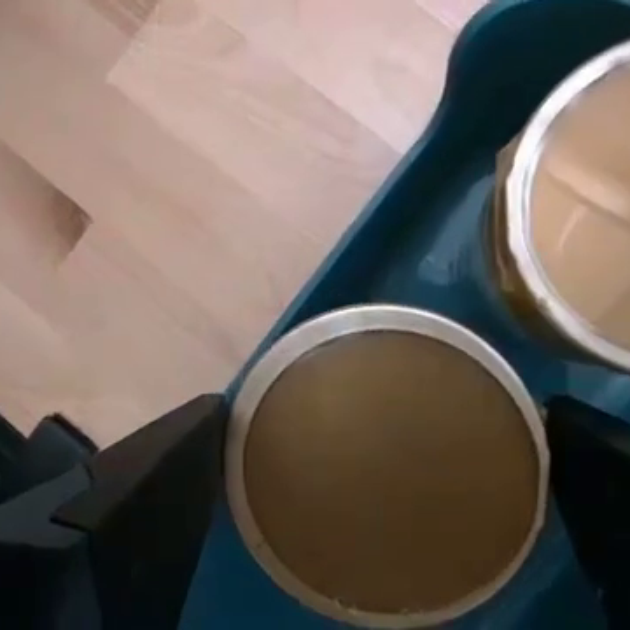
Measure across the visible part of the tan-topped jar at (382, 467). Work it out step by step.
Real size ~ 5.6 cm
Edge pixels: (224, 467), (548, 467)
Size in pixels = 548 - 224 = 324 px
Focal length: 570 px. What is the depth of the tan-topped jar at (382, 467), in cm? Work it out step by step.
Distance from the camera = focal length * real size / size in pixels = 570 * 5.6 / 324 = 9.9 cm
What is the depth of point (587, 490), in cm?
8.9
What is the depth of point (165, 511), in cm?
7.5
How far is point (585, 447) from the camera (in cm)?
8.9
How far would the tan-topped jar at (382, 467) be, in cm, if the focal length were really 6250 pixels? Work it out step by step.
Distance from the camera = focal length * real size / size in pixels = 6250 * 5.6 / 324 = 108.0 cm
